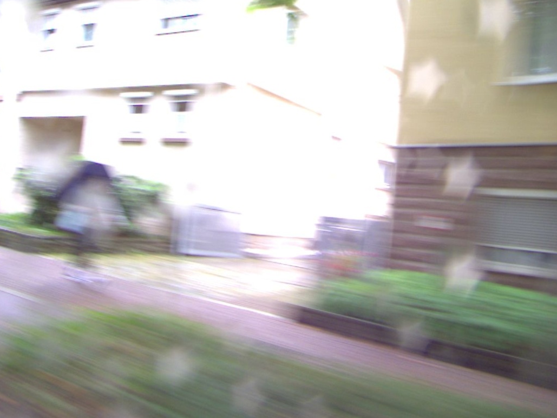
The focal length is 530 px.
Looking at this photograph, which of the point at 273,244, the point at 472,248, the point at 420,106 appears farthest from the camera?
the point at 273,244

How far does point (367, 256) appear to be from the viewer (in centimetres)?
893

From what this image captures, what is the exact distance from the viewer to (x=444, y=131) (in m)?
8.32

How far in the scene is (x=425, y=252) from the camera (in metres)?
8.41

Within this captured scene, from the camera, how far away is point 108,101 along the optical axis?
15.4m

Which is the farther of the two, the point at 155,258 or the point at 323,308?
the point at 155,258

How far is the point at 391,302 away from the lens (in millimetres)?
6333

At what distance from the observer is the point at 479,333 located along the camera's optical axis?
18.5ft

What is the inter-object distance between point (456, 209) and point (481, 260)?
842 millimetres

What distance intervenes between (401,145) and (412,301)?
3.28 metres

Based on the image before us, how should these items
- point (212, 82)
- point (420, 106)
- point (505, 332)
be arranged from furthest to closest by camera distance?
point (212, 82) > point (420, 106) > point (505, 332)

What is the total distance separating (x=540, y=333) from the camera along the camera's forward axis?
211 inches

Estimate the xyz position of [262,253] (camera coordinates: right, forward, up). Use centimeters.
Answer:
(-40, 1434, -114)

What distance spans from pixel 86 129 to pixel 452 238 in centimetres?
1481

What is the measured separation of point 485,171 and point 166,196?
293 inches

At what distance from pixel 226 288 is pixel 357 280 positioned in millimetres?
2235

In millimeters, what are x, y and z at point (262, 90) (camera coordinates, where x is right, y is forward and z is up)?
(-396, 14183, 3015)

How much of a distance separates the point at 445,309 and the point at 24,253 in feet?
25.5

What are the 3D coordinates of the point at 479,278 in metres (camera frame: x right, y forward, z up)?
(3.01, 7.79, -0.99)

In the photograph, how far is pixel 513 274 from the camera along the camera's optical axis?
755cm

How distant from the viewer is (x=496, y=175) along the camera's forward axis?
25.5 ft

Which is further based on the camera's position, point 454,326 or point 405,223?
point 405,223

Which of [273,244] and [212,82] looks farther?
[273,244]
